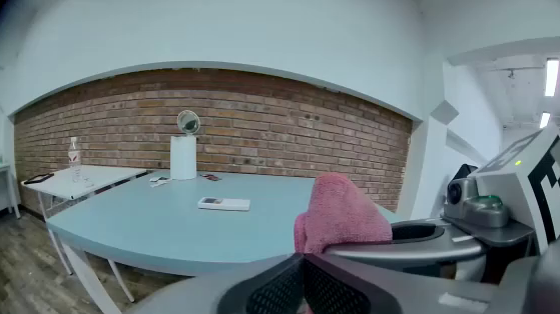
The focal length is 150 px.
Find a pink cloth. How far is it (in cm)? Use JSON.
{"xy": [340, 215], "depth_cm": 10.9}
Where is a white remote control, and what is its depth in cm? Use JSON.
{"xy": [223, 204], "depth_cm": 42.1}
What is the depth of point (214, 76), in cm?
77.1
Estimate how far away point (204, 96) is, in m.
0.78
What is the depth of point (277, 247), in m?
0.29
